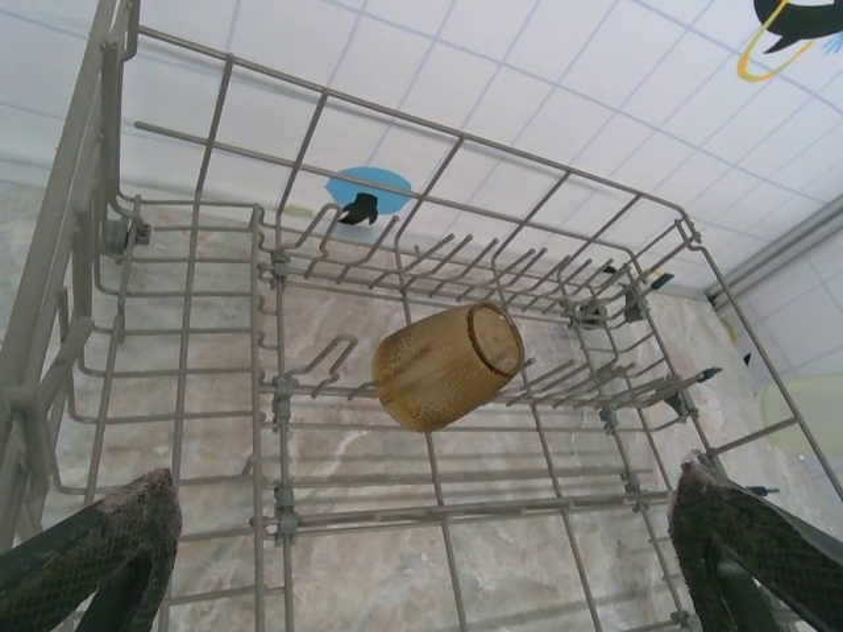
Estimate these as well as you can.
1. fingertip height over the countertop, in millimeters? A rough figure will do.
about 266 mm
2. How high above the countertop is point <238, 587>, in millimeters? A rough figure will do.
about 0 mm
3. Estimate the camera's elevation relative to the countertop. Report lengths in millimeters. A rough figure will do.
about 351 mm
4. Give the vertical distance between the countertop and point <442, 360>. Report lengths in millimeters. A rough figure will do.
about 127 mm
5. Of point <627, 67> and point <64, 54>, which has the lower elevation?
point <64, 54>
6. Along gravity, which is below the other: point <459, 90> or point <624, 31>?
point <459, 90>
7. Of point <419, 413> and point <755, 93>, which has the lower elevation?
point <419, 413>
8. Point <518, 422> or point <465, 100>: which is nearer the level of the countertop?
point <518, 422>
